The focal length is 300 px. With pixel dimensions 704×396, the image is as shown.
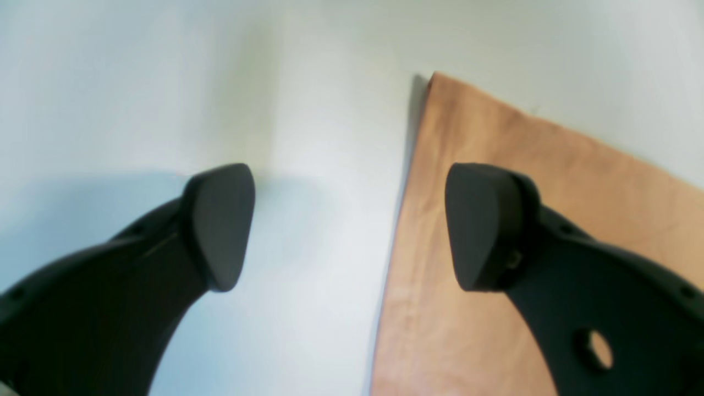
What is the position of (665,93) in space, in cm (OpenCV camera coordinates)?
(24.4, -8.5, 23.2)

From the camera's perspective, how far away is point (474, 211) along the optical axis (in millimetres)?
84

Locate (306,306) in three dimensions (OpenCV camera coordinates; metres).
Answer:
(-0.024, 0.048, 0.138)

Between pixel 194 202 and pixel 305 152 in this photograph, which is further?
pixel 305 152

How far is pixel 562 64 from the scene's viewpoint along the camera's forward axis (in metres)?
0.205

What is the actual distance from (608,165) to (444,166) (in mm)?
128

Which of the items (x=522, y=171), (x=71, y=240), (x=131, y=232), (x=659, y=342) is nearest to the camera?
(x=659, y=342)

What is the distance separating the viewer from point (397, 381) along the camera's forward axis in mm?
143

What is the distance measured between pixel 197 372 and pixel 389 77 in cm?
16.9

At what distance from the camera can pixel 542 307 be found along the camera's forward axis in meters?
0.070

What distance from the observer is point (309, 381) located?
0.133m

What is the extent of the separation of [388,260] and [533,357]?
0.102 meters

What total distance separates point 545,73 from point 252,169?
199 mm

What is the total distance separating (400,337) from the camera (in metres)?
0.147

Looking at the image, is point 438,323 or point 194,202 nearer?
point 194,202

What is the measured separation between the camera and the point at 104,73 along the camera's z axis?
130mm

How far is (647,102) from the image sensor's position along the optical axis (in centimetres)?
22.4

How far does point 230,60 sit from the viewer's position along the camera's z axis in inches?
5.74

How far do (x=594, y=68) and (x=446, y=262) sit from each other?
18.7 cm

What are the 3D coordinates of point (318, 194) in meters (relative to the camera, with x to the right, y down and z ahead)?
(-0.020, -0.003, 0.147)

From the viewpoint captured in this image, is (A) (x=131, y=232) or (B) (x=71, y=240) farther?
(B) (x=71, y=240)

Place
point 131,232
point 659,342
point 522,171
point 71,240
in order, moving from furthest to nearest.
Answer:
point 522,171 → point 71,240 → point 131,232 → point 659,342

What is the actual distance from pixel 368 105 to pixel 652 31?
0.263m
